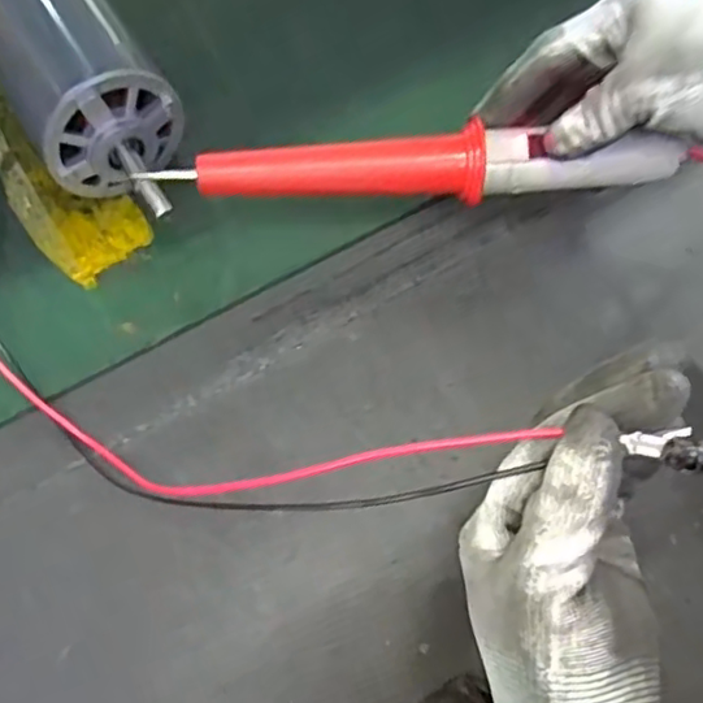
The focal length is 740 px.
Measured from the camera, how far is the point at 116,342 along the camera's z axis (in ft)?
1.314

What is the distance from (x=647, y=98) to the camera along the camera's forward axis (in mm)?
344

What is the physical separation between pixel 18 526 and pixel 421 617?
20.3cm

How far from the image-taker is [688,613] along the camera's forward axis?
0.365 m

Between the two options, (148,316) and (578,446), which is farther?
(148,316)

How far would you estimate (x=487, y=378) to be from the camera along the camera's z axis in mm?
408

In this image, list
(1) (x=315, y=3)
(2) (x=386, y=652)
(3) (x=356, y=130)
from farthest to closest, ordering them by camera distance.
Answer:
1. (1) (x=315, y=3)
2. (3) (x=356, y=130)
3. (2) (x=386, y=652)

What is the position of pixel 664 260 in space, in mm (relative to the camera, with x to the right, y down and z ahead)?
(178, -50, 441)

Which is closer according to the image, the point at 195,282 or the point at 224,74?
the point at 195,282

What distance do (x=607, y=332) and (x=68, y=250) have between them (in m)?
0.309

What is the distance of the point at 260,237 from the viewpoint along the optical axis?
44.1cm

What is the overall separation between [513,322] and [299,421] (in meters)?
0.134

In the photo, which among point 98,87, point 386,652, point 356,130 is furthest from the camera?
point 356,130

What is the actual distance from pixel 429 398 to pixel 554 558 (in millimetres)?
169

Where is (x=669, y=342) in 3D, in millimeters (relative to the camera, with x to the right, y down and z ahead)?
(175, -4, 419)

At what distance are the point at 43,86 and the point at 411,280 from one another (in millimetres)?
223

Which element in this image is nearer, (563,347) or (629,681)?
(629,681)

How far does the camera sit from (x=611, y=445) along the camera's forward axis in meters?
0.244

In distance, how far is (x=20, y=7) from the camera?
1.418 ft

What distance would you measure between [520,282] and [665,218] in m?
0.095

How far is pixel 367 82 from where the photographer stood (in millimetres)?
506

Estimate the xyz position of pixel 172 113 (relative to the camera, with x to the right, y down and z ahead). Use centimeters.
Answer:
(-9.9, -12.8, 42.5)

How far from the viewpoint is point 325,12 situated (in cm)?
53.5
